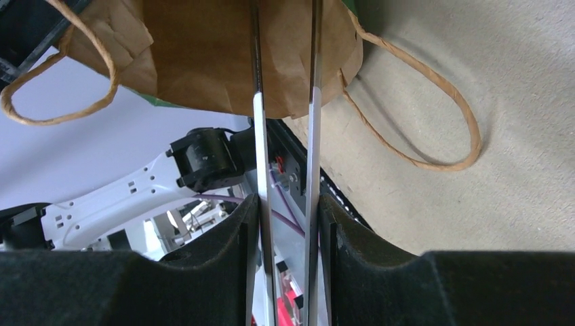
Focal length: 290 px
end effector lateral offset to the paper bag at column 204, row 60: left: 6.7 cm
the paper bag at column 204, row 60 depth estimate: 22.5 cm
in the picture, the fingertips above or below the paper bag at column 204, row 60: below
